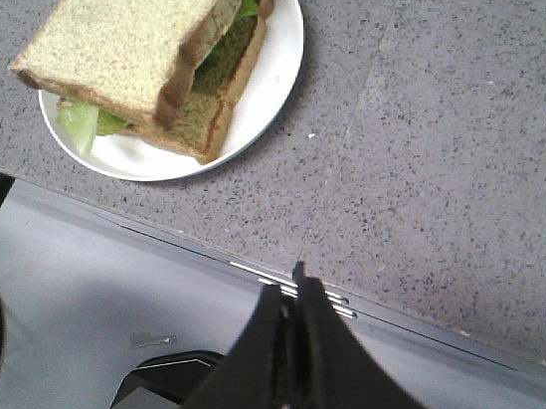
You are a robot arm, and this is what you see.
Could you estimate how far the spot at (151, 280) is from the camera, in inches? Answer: Approximately 46.5 inches.
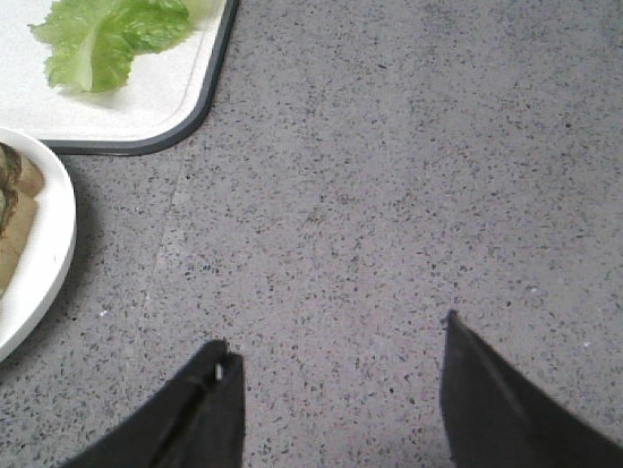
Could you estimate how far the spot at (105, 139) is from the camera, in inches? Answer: Approximately 13.9 inches.
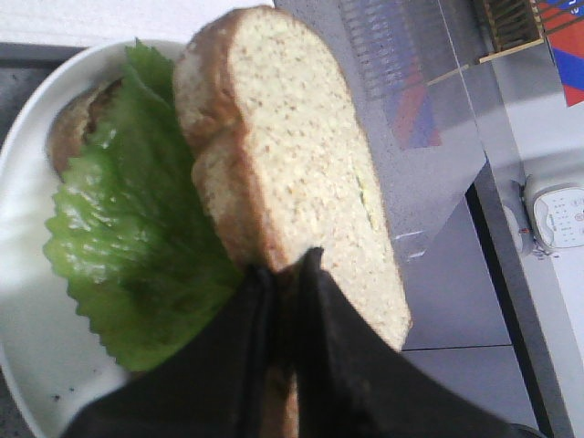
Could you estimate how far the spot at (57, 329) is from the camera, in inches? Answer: Approximately 5.4 inches.
